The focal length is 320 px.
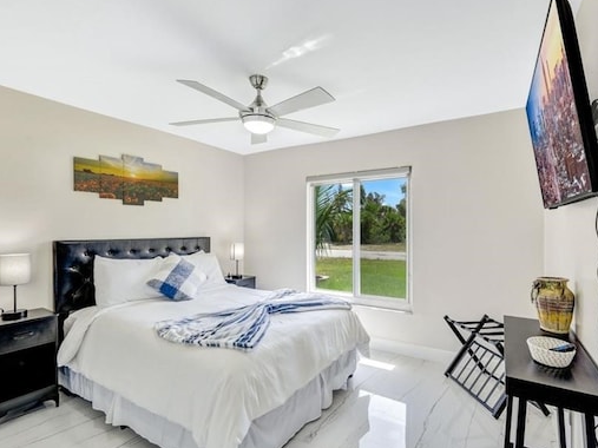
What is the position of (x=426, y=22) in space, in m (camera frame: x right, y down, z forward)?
(0.71, -1.11, 1.78)

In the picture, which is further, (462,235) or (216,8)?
(462,235)

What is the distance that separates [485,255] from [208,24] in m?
2.96

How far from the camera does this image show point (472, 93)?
2.63 metres

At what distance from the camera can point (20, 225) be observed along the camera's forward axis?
110 inches

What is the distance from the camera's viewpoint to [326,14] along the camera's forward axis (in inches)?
69.3

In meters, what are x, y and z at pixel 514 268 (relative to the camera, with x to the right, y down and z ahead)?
(2.03, 0.42, 2.88)

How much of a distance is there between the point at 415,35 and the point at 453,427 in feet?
8.46

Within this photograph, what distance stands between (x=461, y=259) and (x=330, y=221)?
1.68 meters

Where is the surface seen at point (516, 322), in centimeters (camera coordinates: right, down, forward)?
(135, 61, 189)

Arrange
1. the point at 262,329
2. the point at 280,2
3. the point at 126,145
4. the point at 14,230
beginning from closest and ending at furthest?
the point at 280,2 < the point at 262,329 < the point at 14,230 < the point at 126,145

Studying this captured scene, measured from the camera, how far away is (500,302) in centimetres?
293

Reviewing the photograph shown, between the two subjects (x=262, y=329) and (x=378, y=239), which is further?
(x=378, y=239)

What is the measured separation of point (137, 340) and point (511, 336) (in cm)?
224

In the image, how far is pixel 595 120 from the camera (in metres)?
1.24

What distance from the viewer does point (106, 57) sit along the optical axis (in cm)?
225

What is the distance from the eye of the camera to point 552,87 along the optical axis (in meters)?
1.20

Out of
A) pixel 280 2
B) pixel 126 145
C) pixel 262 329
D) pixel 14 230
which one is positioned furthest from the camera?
pixel 126 145

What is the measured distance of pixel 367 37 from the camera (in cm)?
193

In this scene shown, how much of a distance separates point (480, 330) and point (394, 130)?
2.24m

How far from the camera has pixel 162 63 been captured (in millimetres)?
2300

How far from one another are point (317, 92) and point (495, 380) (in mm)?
2668

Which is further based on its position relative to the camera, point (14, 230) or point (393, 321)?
point (393, 321)
